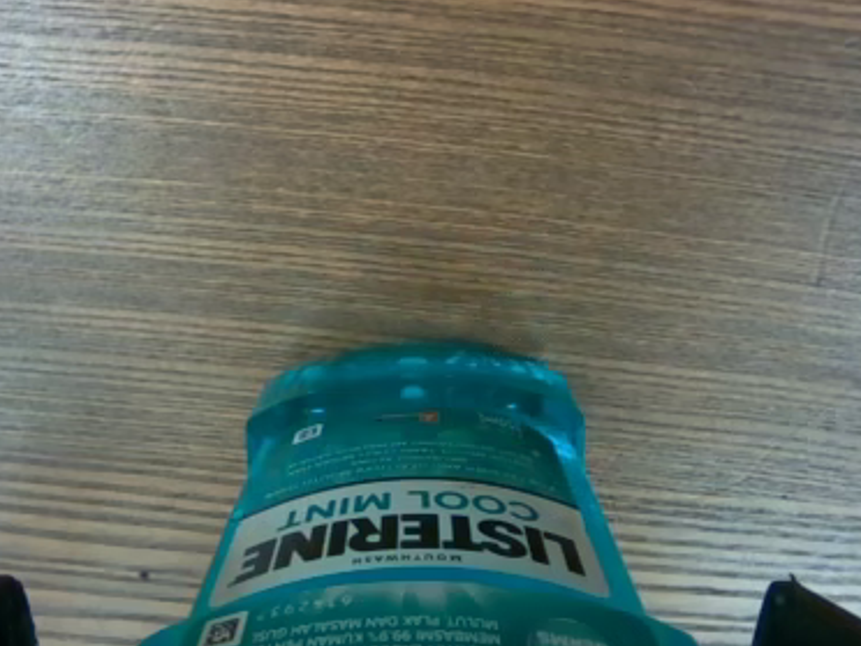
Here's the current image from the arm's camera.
Work out how far the gripper fingertips are from the mouthwash bottle.
0.8 cm
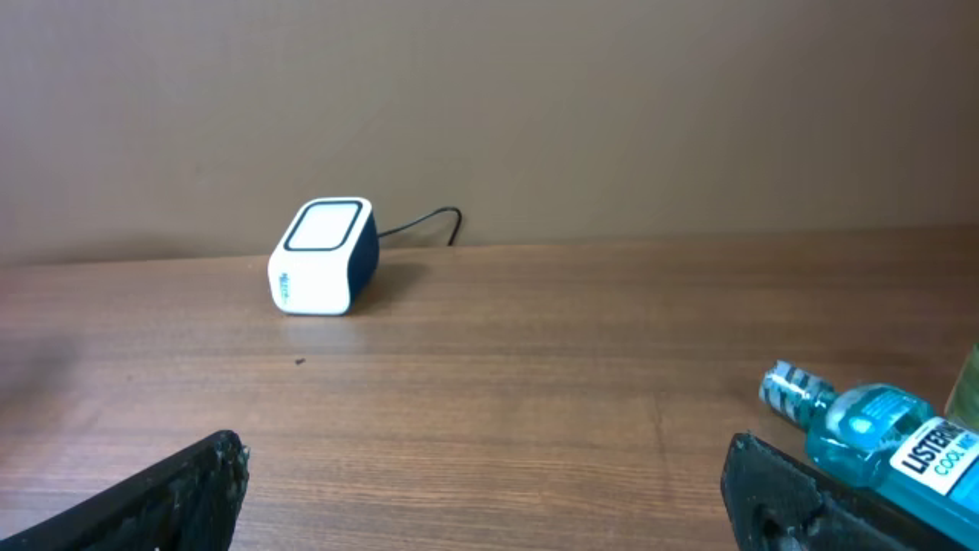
Work out how far the gripper fingertips are from the mouthwash bottle.
27.0 cm
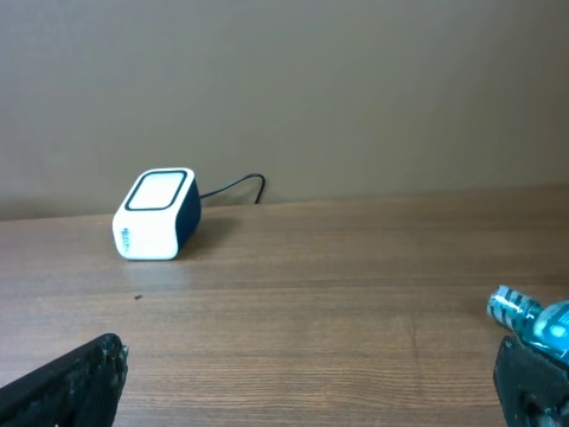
Work out how far the gripper fingertips are from the mouthwash bottle.
26.6 cm
